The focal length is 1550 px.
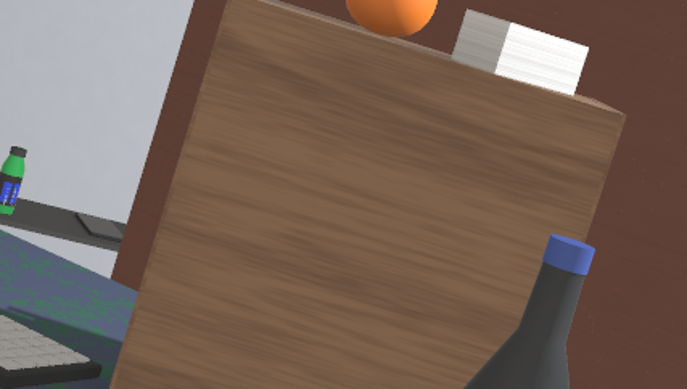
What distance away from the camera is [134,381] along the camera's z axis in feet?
4.237

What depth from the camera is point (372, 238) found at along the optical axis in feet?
4.169

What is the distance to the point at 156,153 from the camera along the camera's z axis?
222.6 centimetres

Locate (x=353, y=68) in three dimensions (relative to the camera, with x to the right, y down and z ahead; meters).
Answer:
(0.008, -0.102, 1.253)

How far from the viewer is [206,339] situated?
1.285 metres

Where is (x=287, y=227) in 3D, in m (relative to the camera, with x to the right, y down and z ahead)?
(-0.046, 0.027, 1.271)

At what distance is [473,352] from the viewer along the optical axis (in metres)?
1.281

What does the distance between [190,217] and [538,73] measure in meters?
0.316

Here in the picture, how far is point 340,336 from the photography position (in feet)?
4.206

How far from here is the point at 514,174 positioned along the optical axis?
1.261 meters

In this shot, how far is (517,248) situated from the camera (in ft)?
4.162

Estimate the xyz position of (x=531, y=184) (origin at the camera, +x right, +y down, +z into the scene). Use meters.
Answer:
(0.153, -0.008, 1.262)

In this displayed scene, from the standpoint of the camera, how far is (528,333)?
0.994 meters

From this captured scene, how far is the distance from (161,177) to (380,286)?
0.994 metres
